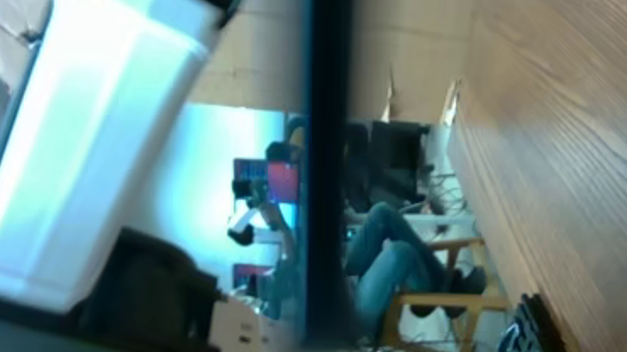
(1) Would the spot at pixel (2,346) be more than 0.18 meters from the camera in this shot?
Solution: yes
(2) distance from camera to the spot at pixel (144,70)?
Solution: 0.22 meters
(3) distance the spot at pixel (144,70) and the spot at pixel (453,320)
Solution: 2.13 meters
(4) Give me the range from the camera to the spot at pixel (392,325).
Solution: 2.00 meters
